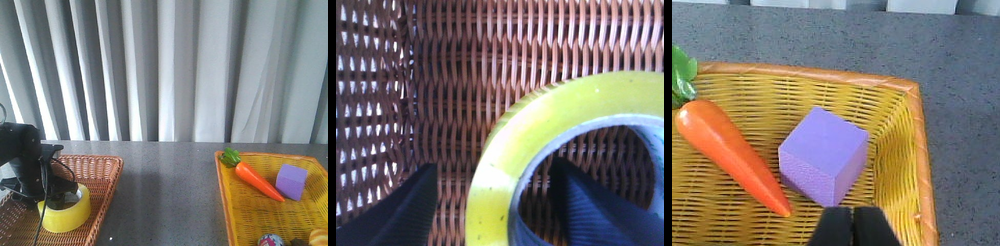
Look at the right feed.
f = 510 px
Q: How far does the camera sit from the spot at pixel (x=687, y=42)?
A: about 62 cm
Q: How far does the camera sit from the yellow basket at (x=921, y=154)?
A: about 46 cm
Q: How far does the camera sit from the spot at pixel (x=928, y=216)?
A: about 42 cm
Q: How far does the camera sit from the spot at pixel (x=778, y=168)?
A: about 51 cm
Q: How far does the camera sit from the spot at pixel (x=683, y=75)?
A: about 49 cm
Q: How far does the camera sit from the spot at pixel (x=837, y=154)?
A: about 45 cm
